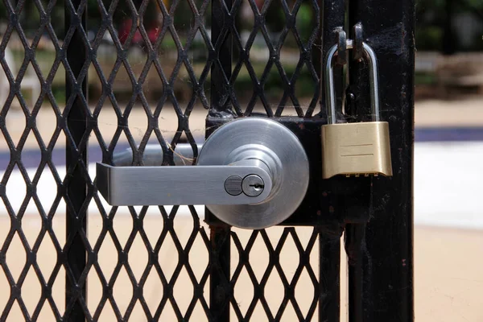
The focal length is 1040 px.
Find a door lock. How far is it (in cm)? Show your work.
Position in the image: (224, 175)
Opposite edges: (98, 188), (307, 167)
Size in pixels = √((307 - 98)² + (188 - 167)²) = 210 px
Actual size ≈ 15.8 cm
Depth = focal length · actual size / size in pixels = 1040 · 15.8 / 210 = 78.2 cm
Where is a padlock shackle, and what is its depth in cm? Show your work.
Position in the image: (371, 81)
Opposite edges: (335, 123), (364, 43)
Size in pixels = √((364 - 335)² + (123 - 43)²) = 85 px
Actual size ≈ 6.6 cm
Depth = focal length · actual size / size in pixels = 1040 · 6.6 / 85 = 80.8 cm
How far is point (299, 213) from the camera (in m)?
0.813
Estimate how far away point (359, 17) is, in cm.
81.6
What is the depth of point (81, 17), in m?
0.843
